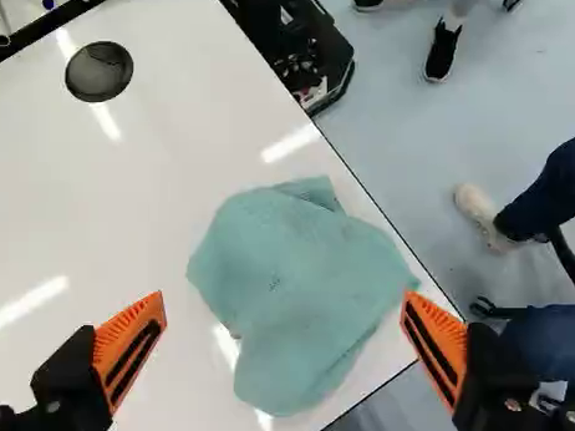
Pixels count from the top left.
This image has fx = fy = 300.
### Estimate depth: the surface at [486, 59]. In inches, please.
The surface at [486, 59] sits about 52.7 in away.

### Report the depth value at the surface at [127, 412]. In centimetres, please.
Roughly 28.8 cm.

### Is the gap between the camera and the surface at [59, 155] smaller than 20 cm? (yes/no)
No.

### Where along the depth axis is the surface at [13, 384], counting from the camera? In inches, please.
Depth: 11.5 in.

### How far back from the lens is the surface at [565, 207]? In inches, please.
30.3 in or so.

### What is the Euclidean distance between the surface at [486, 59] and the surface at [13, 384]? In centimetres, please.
~177.3 cm

